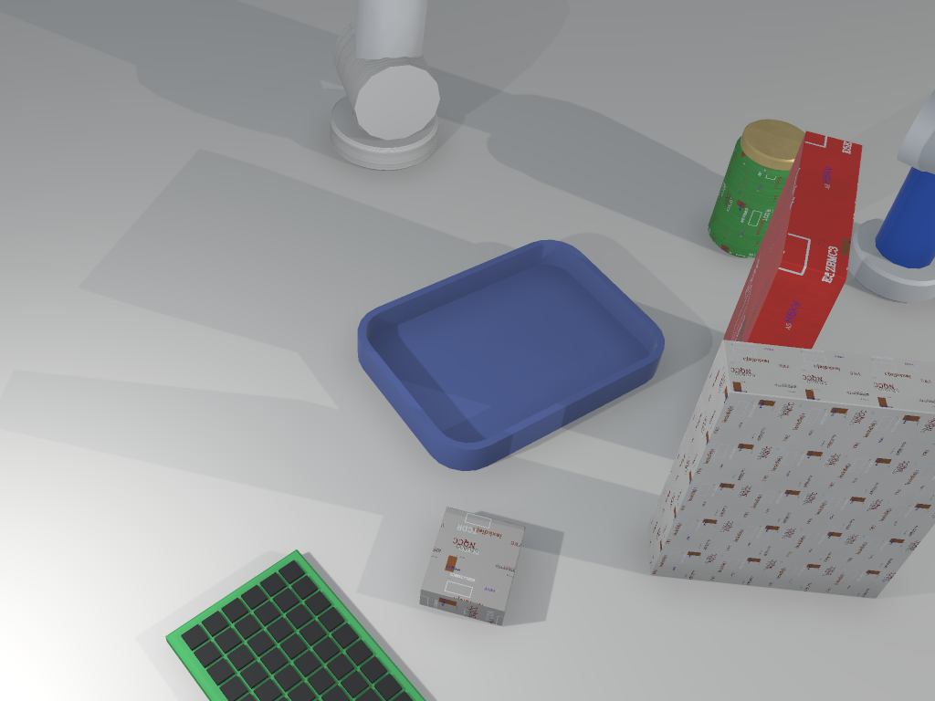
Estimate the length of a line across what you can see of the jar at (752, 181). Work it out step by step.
Real size ≈ 16.1 cm
Opposite edges: (725, 251), (777, 120)
Apparent size = √((777 - 725)² + (251 - 120)²) = 141 px
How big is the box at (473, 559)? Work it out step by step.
Real size ≈ 9.0 cm
Opposite edges: (459, 615), (485, 517)
Apparent size = √((485 - 459)² + (615 - 517)²) = 101 px
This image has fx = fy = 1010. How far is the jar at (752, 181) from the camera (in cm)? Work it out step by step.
Depth = focal length × real size / apparent size = 1010 × 16.1 / 141 = 115.3 cm
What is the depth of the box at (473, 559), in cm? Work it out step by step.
Depth = focal length × real size / apparent size = 1010 × 9.0 / 101 = 90.0 cm
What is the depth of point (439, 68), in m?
1.435
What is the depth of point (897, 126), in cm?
143.1
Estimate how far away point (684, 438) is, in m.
0.844
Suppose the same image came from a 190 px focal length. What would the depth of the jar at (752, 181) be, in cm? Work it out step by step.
Depth = focal length × real size / apparent size = 190 × 16.1 / 141 = 21.7 cm
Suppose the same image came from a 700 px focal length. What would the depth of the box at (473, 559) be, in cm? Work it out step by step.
Depth = focal length × real size / apparent size = 700 × 9.0 / 101 = 62.4 cm
